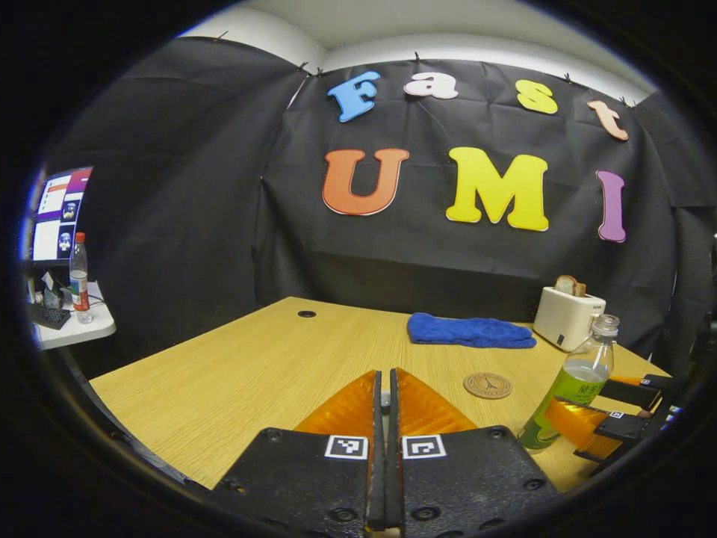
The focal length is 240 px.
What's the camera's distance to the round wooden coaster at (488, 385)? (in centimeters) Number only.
30
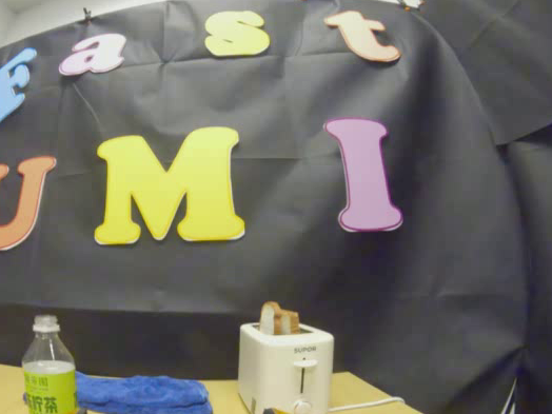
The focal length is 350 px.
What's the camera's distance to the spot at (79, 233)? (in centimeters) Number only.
74
